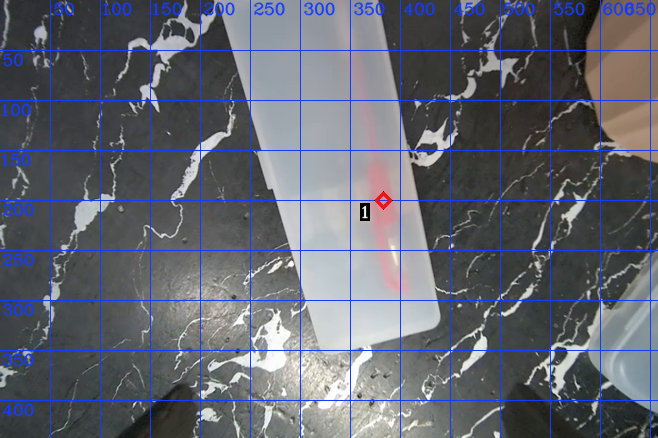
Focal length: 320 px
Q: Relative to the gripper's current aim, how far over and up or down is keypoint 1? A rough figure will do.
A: right by 2 cm / up by 3 cm
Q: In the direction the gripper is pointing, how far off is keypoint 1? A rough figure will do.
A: 8 cm
